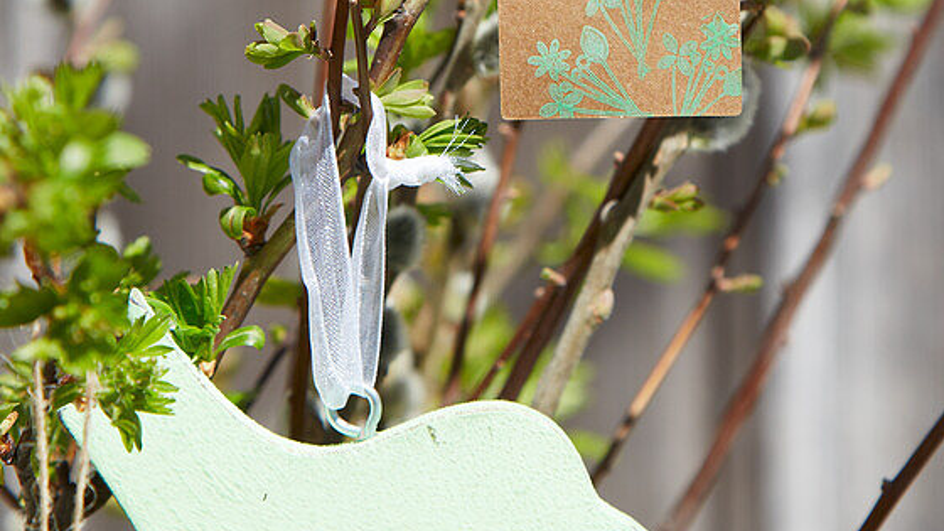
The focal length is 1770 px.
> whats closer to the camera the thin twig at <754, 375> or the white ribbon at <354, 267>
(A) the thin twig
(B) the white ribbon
(B)
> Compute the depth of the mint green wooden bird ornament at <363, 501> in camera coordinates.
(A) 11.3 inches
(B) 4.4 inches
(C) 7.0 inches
(A)
